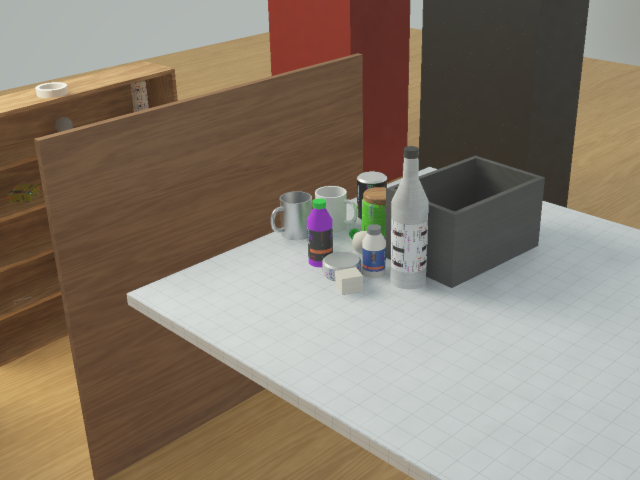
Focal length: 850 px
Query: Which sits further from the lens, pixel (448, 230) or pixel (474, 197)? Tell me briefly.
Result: Ranking pixel (474, 197) and pixel (448, 230) by depth, the farther comes out as pixel (474, 197).
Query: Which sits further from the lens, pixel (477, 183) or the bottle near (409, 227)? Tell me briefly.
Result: Ranking the bottle near (409, 227) and pixel (477, 183) by depth, the farther comes out as pixel (477, 183).
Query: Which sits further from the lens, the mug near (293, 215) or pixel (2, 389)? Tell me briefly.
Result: Ranking pixel (2, 389) and the mug near (293, 215) by depth, the farther comes out as pixel (2, 389).
